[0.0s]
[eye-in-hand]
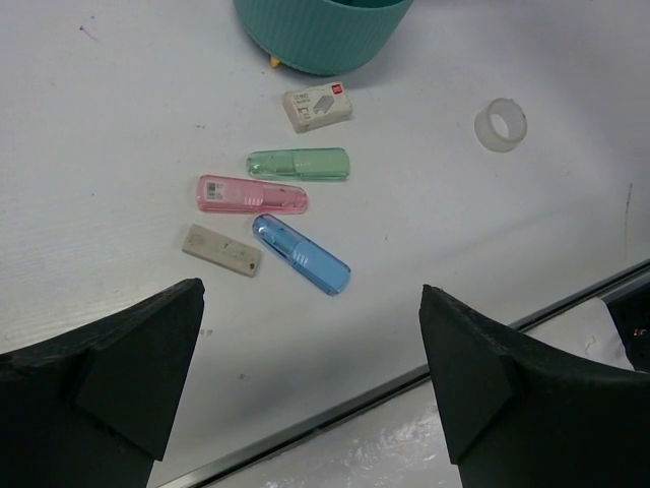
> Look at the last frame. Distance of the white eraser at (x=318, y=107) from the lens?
33.5 cm
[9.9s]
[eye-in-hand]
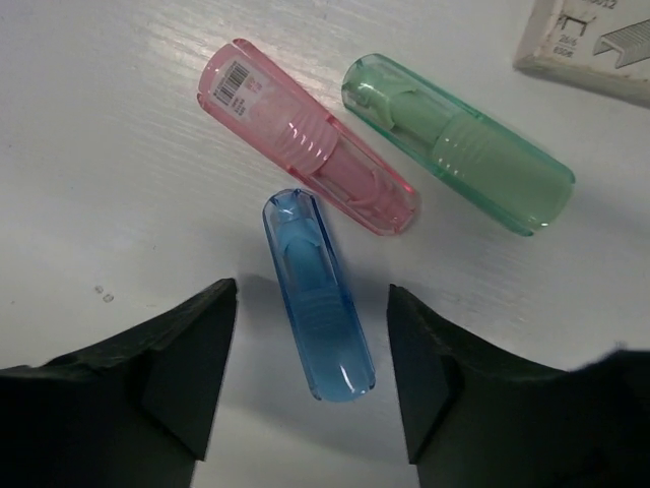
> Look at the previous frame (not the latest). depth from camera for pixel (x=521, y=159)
41.3 cm
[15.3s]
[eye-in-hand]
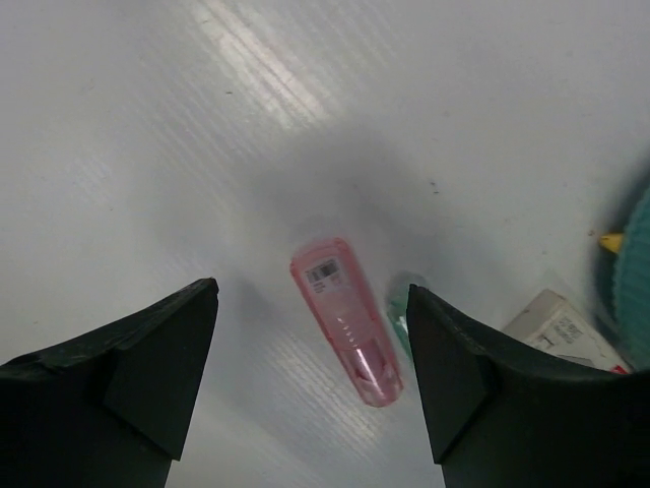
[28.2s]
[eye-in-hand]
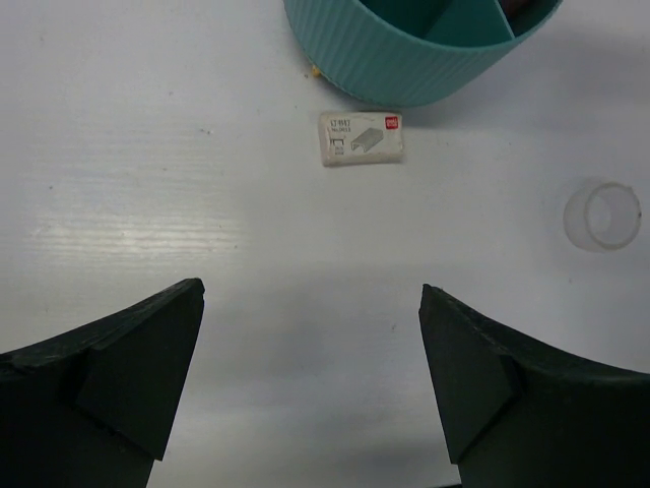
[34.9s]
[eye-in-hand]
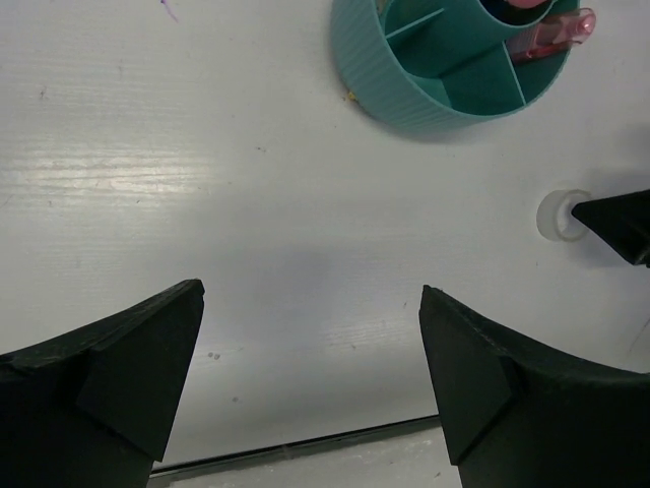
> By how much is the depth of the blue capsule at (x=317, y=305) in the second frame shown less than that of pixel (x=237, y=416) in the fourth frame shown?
9.8 cm
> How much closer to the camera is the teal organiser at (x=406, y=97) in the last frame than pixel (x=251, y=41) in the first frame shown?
10.4 cm
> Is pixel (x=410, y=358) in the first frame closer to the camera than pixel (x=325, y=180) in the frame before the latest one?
no
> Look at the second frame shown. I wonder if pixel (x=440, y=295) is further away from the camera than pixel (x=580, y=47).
yes
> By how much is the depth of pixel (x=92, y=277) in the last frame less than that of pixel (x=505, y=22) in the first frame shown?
18.2 cm
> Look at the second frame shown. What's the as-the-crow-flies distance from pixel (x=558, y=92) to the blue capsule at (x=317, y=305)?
11.1 cm
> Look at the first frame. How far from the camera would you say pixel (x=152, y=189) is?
29.4 cm
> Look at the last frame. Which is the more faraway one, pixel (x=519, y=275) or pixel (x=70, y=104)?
pixel (x=519, y=275)
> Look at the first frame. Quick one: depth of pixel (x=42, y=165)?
27.5 cm
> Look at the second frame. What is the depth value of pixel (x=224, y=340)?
13.9 cm
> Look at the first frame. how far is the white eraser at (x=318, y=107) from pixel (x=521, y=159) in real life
22.6 cm
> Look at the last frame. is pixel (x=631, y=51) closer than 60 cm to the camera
yes
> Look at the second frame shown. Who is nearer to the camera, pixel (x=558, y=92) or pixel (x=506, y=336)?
pixel (x=558, y=92)
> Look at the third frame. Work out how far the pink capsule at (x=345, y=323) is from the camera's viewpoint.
17.2 cm
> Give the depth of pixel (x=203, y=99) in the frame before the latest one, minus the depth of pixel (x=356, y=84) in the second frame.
12.1 cm
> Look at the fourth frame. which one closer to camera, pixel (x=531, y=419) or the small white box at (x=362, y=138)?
pixel (x=531, y=419)
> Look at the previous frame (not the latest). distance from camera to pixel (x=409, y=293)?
27.1 cm
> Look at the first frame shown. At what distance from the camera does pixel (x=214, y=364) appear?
27.9 cm
